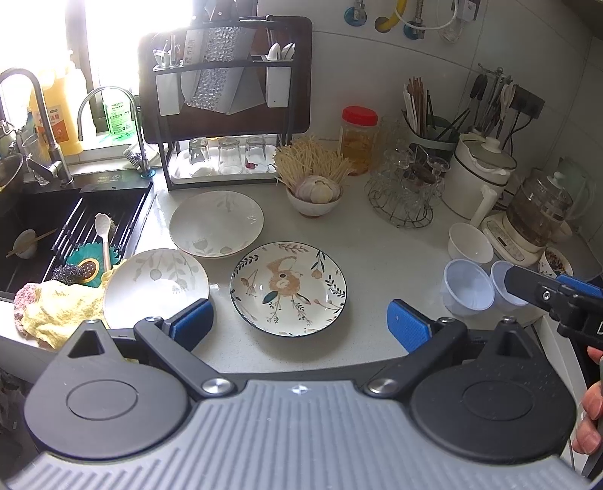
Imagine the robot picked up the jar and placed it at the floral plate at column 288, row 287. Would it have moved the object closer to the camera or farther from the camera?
Closer

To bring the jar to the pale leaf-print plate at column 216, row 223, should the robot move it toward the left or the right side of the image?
Left

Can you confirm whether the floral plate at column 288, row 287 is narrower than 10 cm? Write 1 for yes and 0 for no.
0

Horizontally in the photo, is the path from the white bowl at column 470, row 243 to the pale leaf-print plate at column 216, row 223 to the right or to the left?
Left

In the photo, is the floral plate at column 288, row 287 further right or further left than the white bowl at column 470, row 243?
Left

